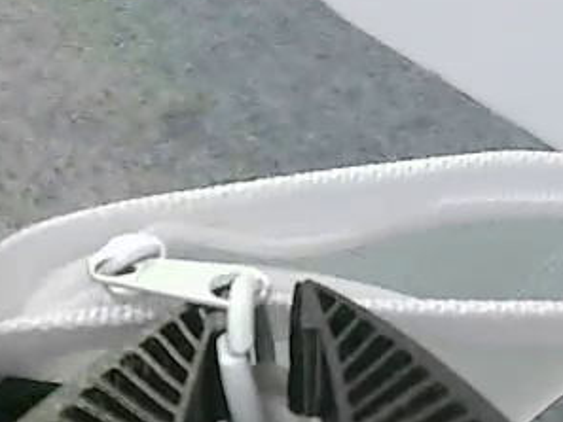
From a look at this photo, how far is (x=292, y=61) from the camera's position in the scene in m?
0.577

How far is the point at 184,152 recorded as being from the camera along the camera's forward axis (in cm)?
49.6

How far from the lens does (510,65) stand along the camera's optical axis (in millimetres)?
523

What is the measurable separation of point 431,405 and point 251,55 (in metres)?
0.491

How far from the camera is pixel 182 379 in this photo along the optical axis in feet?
0.375

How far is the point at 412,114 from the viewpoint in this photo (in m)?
0.558

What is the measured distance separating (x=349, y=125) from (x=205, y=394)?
0.431m

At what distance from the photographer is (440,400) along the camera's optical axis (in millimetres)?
100

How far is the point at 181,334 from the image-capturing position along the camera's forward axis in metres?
0.124

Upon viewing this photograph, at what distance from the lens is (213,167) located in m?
0.490

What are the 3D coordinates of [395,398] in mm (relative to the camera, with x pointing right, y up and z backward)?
(13, -22, -101)

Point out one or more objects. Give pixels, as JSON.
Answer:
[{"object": "slider", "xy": [171, 279]}]

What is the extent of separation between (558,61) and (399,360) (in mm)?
430

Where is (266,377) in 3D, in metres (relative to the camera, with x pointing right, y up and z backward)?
(-0.002, -0.024, -0.130)
